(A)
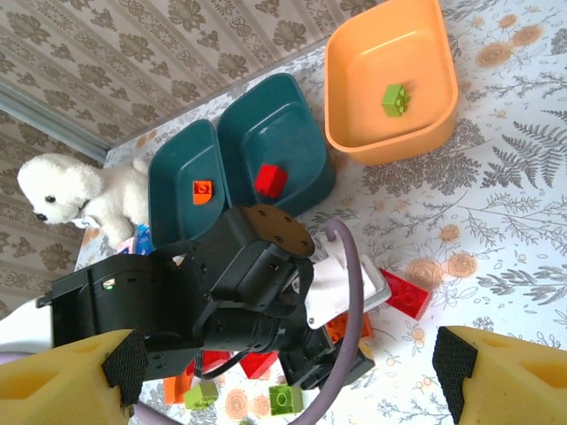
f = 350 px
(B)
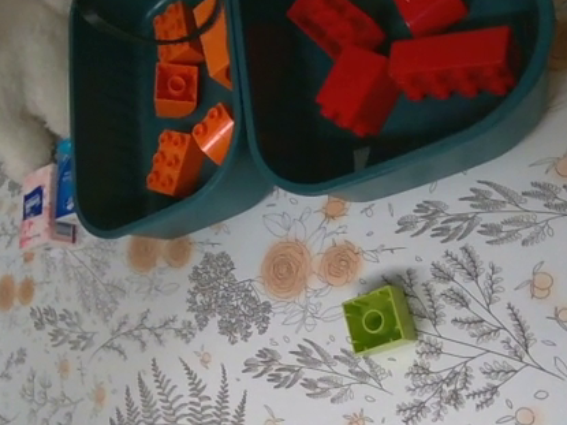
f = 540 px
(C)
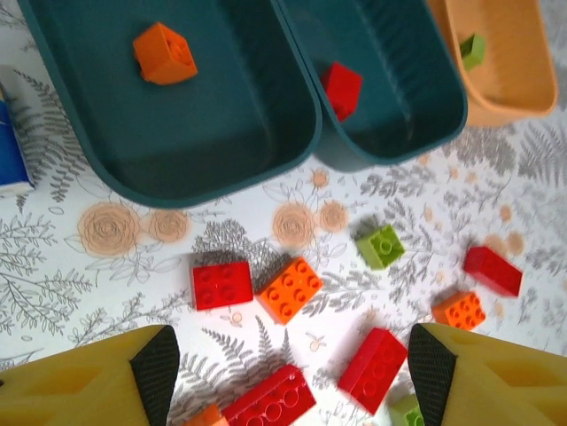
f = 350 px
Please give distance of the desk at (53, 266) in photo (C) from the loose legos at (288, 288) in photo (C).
about 16.7 centimetres
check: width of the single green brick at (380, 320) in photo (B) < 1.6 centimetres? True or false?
false
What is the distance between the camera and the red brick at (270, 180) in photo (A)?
about 52.3 centimetres
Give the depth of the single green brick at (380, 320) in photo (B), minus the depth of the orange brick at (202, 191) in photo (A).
-31.5 centimetres
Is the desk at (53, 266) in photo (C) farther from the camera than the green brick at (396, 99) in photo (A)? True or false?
false
